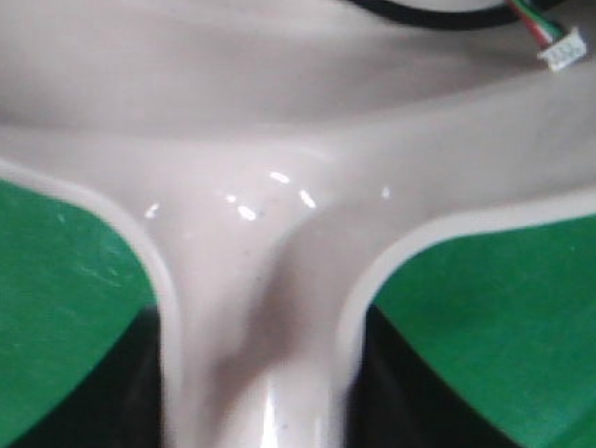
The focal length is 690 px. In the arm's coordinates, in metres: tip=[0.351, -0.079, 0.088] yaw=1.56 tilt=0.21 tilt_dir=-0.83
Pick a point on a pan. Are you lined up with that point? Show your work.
Pan: pixel (181, 56)
Spot straight below the gripper: (262, 350)
Error right in the picture: about -0.022 m
Error up in the picture: about 0.038 m
Picture right, in the arm's axes = (cos(yaw), sin(yaw)) = (cos(1.56), sin(1.56)) = (0.011, 1.000)
Picture up, in the arm's axes = (-sin(yaw), cos(yaw)) = (-1.000, 0.011)
Move = error right * picture right + error up * picture up = -0.022 * (0.011, 1.000) + 0.038 * (-1.000, 0.011) = (-0.038, -0.022) m
Goal = tip + move = (0.351, -0.079) + (-0.038, -0.022) = (0.313, -0.101) m
Distance to move = sqrt((-0.038)^2 + (-0.022)^2) = 0.044 m
Lined up (within 0.02 m)? 0.044 >= 0.02, so no
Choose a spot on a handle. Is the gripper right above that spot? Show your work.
Handle: pixel (260, 406)
Spot straight below the gripper: (262, 350)
Error right in the picture: about 0.003 m
Error up in the picture: about 0.012 m (as if seen from straight overhead; perspective puts the point's pixel below the landing spot)
Picture right, in the arm's axes = (cos(yaw), sin(yaw)) = (cos(1.56), sin(1.56)) = (0.011, 1.000)
Picture up, in the arm's axes = (-sin(yaw), cos(yaw)) = (-1.000, 0.011)
Move = error right * picture right + error up * picture up = 0.003 * (0.011, 1.000) + 0.012 * (-1.000, 0.011) = (-0.012, 0.003) m
Goal = tip + move = (0.351, -0.079) + (-0.012, 0.003) = (0.339, -0.076) m
Distance to move = sqrt((-0.012)^2 + 0.003^2) = 0.012 m
Lined up (within 0.02 m)? 0.012 < 0.02, so yes
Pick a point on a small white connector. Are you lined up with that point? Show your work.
Small white connector: pixel (561, 49)
Spot straight below the gripper: (262, 350)
Error right in the picture: about 0.046 m
Error up in the picture: about 0.048 m
Picture right, in the arm's axes = (cos(yaw), sin(yaw)) = (cos(1.56), sin(1.56)) = (0.011, 1.000)
Picture up, in the arm's axes = (-sin(yaw), cos(yaw)) = (-1.000, 0.011)
Move = error right * picture right + error up * picture up = 0.046 * (0.011, 1.000) + 0.048 * (-1.000, 0.011) = (-0.047, 0.047) m
Goal = tip + move = (0.351, -0.079) + (-0.047, 0.047) = (0.304, -0.032) m
Distance to move = sqrt((-0.047)^2 + 0.047^2) = 0.066 m
Lined up (within 0.02 m)? 0.066 >= 0.02, so no
